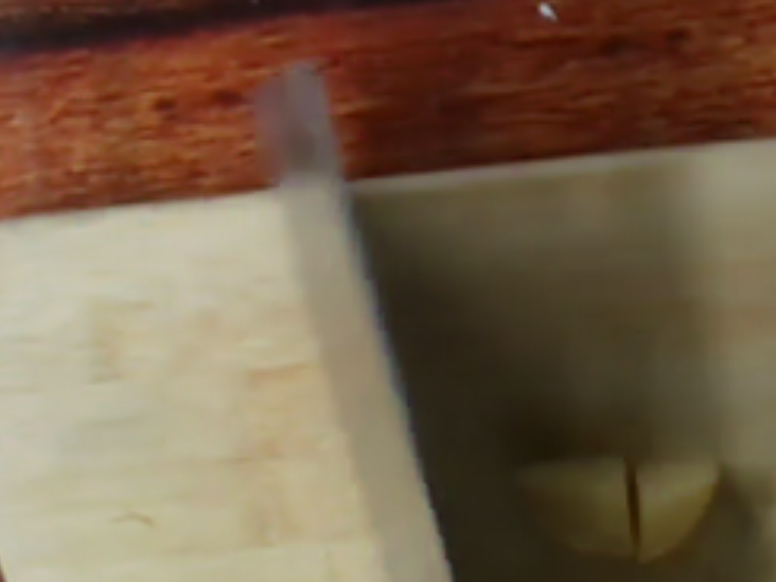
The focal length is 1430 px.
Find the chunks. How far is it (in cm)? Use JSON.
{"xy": [621, 504], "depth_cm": 30.6}
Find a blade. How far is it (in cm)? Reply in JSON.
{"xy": [360, 386], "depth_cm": 31.5}
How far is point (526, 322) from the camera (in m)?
0.313
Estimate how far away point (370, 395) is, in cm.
31.4
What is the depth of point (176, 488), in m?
0.320
